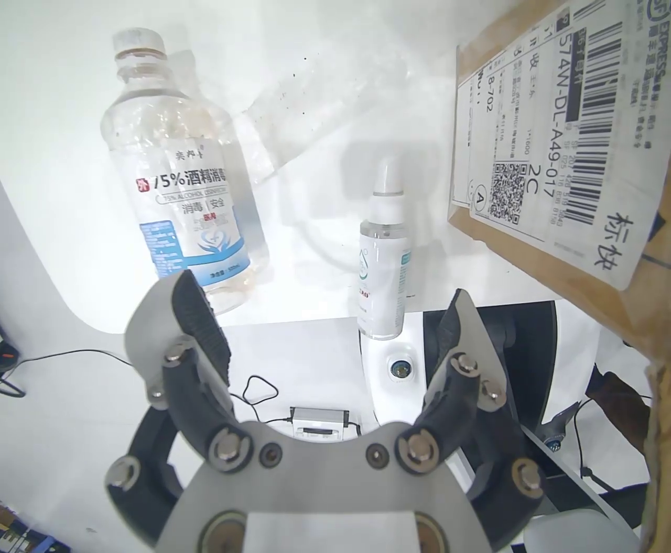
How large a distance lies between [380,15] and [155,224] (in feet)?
0.627

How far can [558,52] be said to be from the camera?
0.239 feet

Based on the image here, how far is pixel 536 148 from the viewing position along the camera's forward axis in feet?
0.303

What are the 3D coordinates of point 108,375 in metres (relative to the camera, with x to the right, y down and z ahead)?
(-1.110, 0.496, 1.209)

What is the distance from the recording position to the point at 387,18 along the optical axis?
14.5 cm

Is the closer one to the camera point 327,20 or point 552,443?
point 327,20

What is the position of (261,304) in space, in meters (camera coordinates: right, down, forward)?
(-0.064, 0.026, 0.248)

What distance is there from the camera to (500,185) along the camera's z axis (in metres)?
0.120

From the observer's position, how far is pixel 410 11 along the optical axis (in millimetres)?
142

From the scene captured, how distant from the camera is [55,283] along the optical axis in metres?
0.251

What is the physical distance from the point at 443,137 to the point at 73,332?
162.4 cm

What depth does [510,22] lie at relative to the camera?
0.309 feet

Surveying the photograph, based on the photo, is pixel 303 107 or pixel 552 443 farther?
pixel 552 443

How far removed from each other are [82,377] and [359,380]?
1.438m

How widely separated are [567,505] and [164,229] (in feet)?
2.766

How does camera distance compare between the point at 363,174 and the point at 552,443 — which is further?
the point at 552,443

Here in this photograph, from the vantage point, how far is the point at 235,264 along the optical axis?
180 millimetres

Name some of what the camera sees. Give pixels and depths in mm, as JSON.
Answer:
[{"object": "shipping label", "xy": [551, 132], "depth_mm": 83}]
